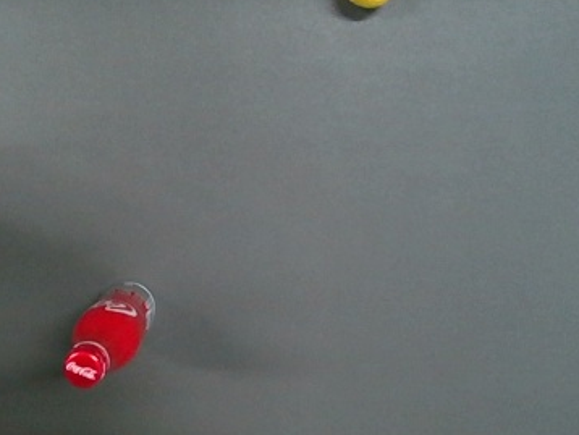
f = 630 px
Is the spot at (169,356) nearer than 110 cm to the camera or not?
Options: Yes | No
Yes
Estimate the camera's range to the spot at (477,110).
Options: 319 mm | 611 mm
611 mm
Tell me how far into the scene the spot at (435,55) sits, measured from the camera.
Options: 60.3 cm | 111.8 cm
60.3 cm
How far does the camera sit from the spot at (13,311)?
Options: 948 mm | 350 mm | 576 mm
576 mm
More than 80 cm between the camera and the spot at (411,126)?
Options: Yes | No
No
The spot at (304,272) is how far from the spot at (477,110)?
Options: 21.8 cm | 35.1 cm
21.8 cm
